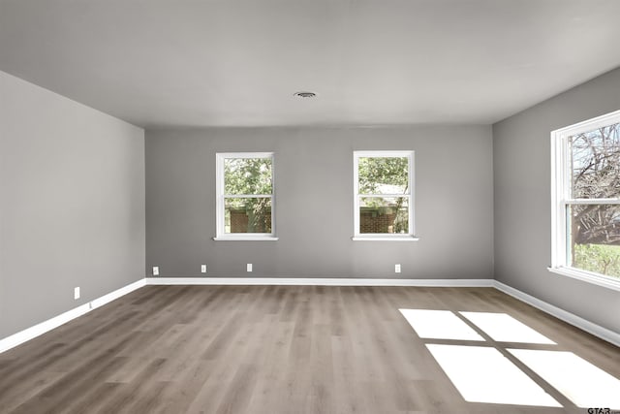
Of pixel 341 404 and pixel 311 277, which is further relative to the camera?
pixel 311 277

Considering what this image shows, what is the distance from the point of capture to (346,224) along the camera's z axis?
567 cm

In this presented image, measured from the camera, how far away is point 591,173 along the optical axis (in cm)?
369

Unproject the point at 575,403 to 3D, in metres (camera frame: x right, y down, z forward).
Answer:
(1.71, 1.27, 2.30)

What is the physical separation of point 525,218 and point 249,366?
13.0 feet

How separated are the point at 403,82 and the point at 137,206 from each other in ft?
14.3

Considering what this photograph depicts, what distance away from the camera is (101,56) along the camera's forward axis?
2.83 m

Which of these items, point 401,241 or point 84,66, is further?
point 401,241

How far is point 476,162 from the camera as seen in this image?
5.59m

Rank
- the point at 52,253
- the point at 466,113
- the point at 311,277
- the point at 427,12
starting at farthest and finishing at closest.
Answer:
the point at 311,277
the point at 466,113
the point at 52,253
the point at 427,12

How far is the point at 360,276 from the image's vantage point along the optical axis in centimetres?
566

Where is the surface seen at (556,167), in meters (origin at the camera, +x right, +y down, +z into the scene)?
(2.84, -0.46, 4.11)

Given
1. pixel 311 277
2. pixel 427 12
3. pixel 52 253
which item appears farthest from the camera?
pixel 311 277

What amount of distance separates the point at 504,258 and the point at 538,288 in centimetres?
90

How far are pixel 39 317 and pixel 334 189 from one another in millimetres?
4007

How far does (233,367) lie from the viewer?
9.25 ft

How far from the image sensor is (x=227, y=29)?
7.92 feet

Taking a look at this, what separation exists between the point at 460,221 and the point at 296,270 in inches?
106

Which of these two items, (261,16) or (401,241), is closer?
(261,16)

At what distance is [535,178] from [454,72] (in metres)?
2.12

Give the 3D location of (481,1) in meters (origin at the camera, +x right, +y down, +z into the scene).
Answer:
(1.01, -1.20, 2.09)

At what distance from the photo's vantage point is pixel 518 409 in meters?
2.23

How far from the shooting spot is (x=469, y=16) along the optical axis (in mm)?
2266
